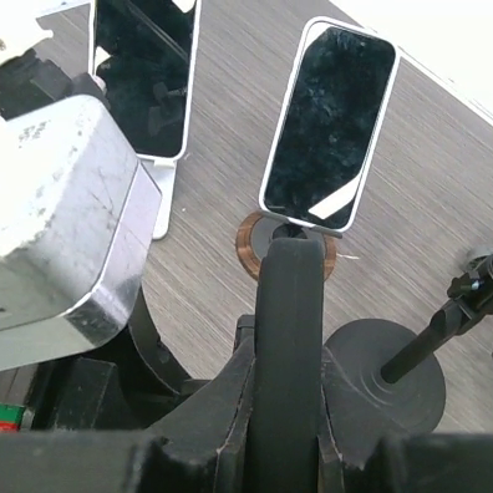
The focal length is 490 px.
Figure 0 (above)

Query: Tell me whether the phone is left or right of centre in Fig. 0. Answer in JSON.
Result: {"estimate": "right"}
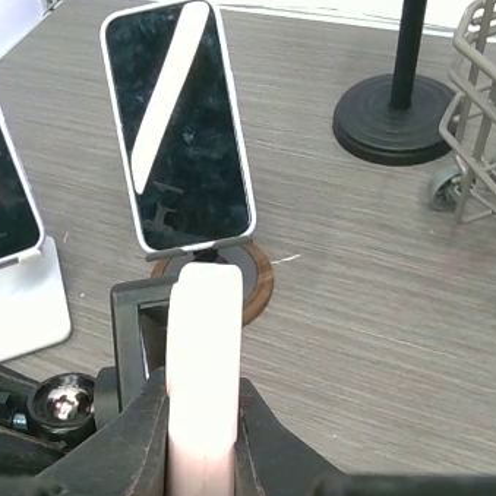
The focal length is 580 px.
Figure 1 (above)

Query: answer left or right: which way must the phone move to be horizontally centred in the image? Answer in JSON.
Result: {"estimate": "right"}
